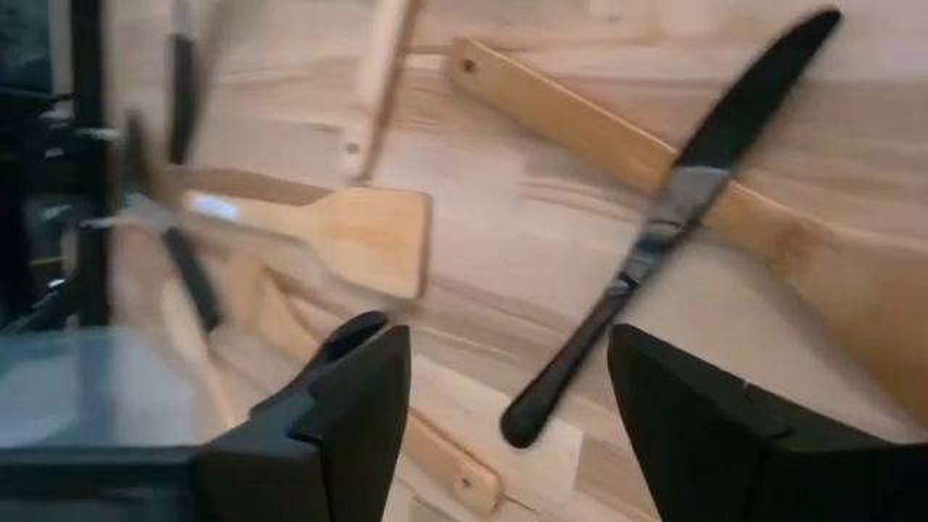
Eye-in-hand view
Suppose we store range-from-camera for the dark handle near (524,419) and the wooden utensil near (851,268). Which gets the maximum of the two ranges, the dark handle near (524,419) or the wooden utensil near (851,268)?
the dark handle
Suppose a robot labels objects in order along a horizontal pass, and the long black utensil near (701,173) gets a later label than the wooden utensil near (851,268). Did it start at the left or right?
right
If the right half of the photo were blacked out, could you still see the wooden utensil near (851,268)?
no
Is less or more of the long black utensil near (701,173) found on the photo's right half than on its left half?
more
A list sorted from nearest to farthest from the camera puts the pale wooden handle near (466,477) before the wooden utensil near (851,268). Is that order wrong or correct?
wrong
